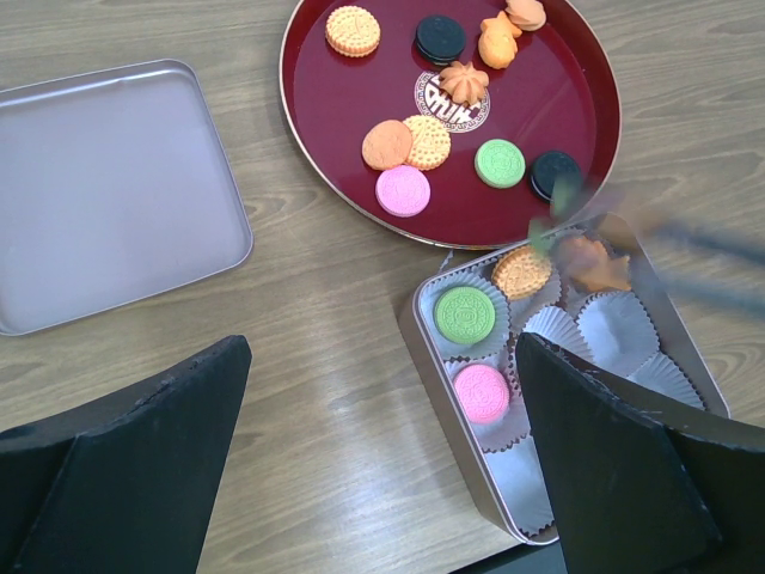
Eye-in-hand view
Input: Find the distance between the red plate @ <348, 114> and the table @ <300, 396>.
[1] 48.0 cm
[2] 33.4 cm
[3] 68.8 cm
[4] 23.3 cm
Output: 4
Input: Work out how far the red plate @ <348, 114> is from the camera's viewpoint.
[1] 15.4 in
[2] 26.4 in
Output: 1
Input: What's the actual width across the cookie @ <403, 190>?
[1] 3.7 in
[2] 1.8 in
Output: 2
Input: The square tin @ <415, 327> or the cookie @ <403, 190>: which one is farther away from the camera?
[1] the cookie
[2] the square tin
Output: 1
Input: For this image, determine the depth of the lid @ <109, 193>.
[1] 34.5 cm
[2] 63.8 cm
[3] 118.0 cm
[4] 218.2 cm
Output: 1
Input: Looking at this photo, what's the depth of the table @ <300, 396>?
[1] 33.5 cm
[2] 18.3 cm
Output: 1
